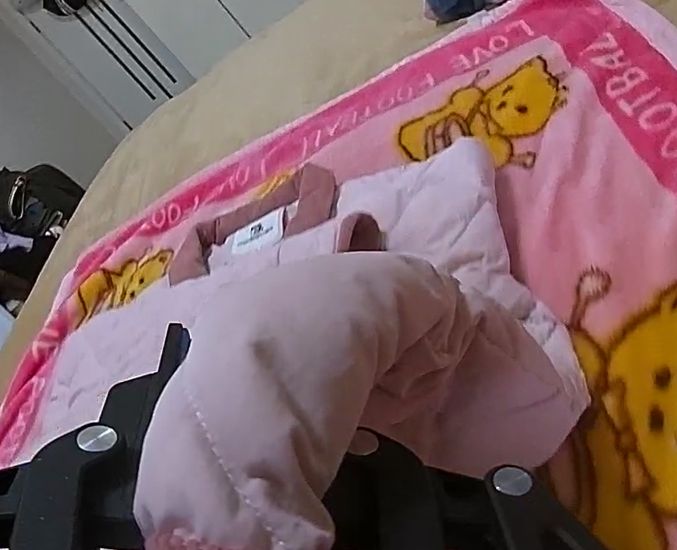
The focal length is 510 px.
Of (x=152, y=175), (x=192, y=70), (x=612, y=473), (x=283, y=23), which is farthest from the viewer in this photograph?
(x=192, y=70)

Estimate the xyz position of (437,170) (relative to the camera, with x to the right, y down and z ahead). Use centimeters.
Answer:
(8.8, -8.8, 43.0)

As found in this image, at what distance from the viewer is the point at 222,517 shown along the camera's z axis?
6.6 cm

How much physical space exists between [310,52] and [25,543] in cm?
122.7

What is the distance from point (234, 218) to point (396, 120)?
249 millimetres

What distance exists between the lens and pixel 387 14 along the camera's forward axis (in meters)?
1.01

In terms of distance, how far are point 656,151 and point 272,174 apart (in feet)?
1.78

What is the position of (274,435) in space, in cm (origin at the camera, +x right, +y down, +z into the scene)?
(-0.9, 2.5, 7.5)

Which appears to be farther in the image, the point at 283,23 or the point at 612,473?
the point at 283,23

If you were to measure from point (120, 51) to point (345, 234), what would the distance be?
334.8cm

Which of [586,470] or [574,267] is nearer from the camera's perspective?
[586,470]

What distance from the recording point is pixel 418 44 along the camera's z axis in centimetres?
80.1

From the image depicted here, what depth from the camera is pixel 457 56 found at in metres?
0.66

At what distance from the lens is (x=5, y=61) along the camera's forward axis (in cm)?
260.8

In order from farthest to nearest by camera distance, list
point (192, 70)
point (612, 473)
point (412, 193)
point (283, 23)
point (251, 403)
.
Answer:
point (192, 70) → point (283, 23) → point (412, 193) → point (612, 473) → point (251, 403)

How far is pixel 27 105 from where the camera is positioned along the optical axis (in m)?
2.67

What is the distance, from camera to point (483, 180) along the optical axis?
0.40 meters

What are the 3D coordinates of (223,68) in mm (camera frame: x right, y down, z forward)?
(-369, -687, 1569)

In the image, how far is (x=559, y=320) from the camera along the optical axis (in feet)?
1.07

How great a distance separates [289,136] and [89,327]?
16.82 inches

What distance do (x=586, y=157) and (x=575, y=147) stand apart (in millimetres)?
20

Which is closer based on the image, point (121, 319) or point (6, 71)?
point (121, 319)

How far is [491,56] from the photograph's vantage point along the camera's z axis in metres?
0.61
